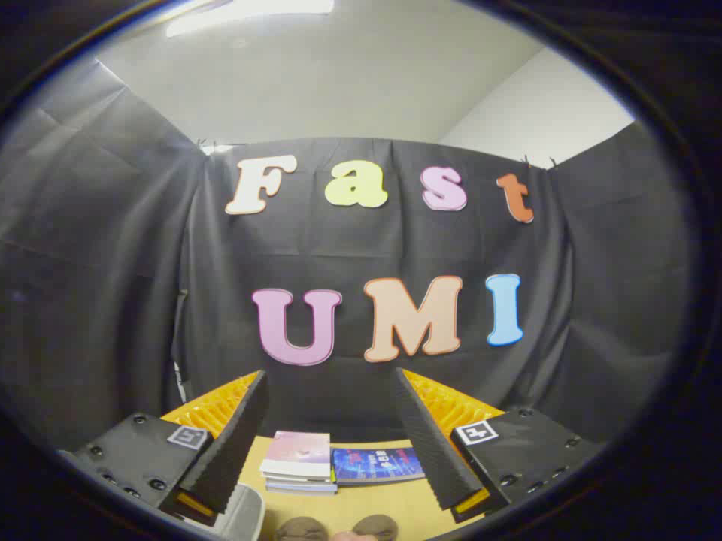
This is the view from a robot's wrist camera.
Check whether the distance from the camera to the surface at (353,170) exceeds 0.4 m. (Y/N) Y
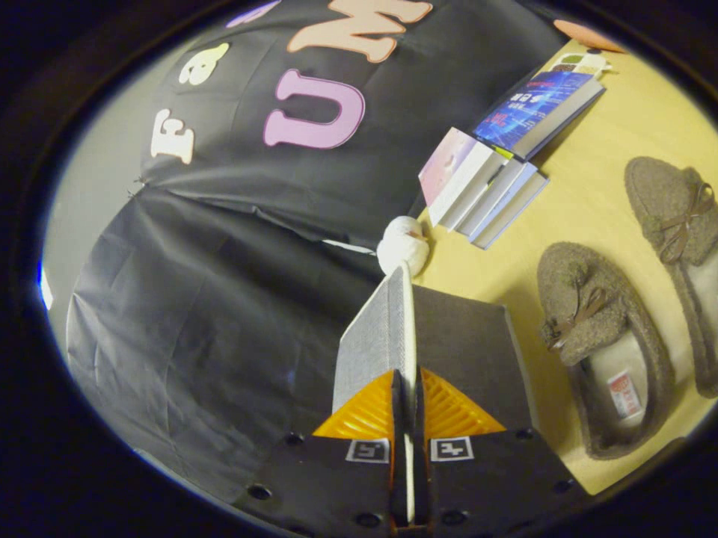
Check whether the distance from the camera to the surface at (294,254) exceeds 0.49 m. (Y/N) Y
